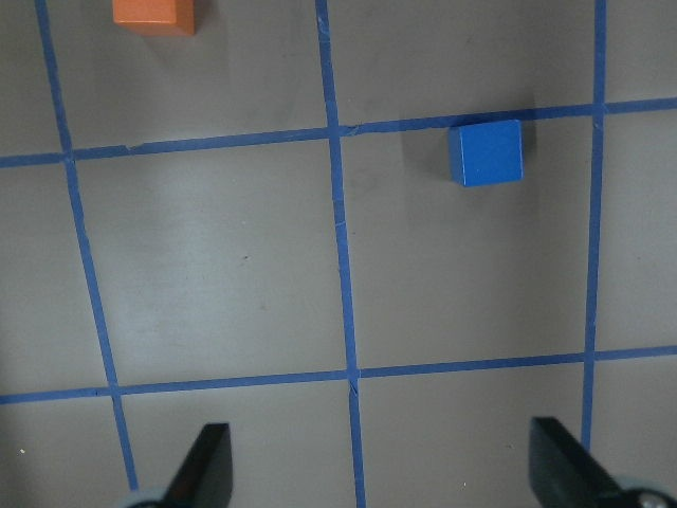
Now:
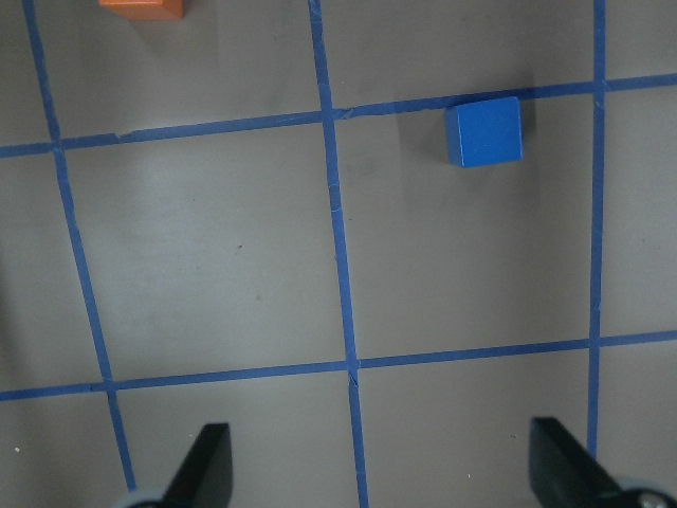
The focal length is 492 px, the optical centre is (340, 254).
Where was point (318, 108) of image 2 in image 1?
[325, 124]
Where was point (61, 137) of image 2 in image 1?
[73, 147]
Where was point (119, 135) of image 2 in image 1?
[129, 147]
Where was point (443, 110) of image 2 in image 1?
[446, 129]
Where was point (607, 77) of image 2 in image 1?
[606, 100]
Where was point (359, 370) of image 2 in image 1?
[359, 380]
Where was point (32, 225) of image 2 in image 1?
[42, 233]
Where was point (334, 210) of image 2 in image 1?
[338, 223]
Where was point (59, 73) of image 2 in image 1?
[72, 86]
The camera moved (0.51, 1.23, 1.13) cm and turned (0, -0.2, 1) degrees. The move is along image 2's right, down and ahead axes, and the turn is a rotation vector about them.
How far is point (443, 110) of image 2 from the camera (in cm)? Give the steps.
Match in image 1: (446, 129)
Lens distortion: small
Corrected for the turn = (446, 129) rotated by (0, 0.2, -1) degrees = (446, 127)
Parallax in y = 127 - 110 = 17 px
Pixels from centre = 127 - 254 = -127 px
Depth = (focal length · move down - pixels from centre · move ahead) / parallax = (492 · 1.23 - (-127) · 1.13) / 17 = (605.16 - (-143.51)) / 17 = 748.67 / 17 = 44.0 cm
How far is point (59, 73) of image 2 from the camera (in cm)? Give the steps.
Match in image 1: (72, 86)
Lens distortion: small
Corrected for the turn = (72, 86) rotated by (0, 0.2, -1) degrees = (71, 91)
Parallax in y = 91 - 73 = 18 px
Pixels from centre = 91 - 254 = -163 px
Depth = (focal length · move down - pixels from centre · move ahead) / parallax = (492 · 1.23 - (-163) · 1.13) / 18 = (605.16 - (-184.19)) / 18 = 789.35 / 18 = 43.9 cm
